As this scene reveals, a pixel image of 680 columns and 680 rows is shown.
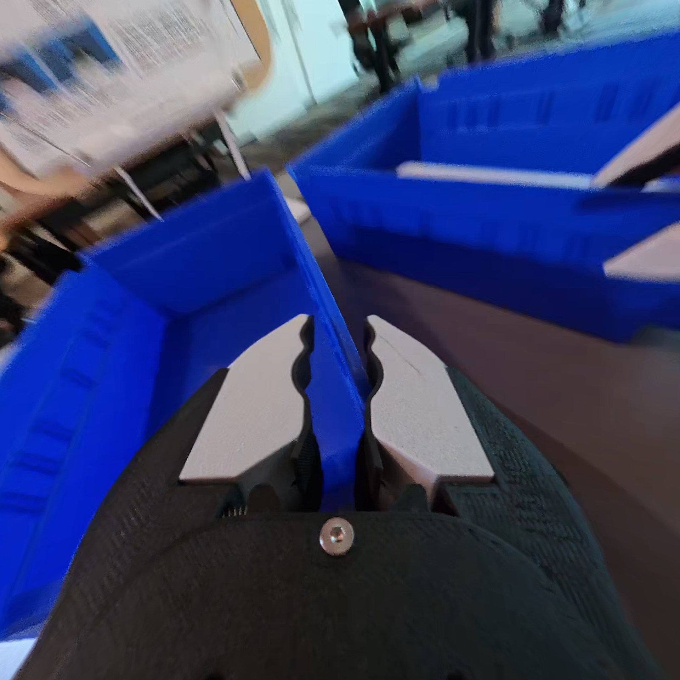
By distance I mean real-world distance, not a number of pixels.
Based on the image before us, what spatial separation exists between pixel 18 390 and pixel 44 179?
0.239 metres

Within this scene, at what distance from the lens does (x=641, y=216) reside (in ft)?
0.399

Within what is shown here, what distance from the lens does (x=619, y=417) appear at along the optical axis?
0.154 meters

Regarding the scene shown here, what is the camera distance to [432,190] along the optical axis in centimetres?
17.9

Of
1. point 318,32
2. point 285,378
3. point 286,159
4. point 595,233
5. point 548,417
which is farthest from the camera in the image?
point 318,32

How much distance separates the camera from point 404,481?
0.068 metres

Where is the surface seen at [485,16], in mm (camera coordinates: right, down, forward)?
(1193, -2658, 2346)

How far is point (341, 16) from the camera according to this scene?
13.127 feet

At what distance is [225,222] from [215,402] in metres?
0.280

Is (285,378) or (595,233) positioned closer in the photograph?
(285,378)

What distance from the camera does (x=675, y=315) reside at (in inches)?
5.68

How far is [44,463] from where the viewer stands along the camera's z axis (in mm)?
174

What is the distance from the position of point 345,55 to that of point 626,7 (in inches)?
127.77

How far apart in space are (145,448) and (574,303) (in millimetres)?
224

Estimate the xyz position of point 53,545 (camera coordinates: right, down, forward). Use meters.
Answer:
(-0.160, 0.115, 0.160)

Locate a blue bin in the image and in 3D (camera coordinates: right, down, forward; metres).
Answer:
(220, 257), at (-0.137, -0.094, 0.327)

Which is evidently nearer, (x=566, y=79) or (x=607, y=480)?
(x=607, y=480)

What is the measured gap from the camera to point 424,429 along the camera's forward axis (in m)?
0.073
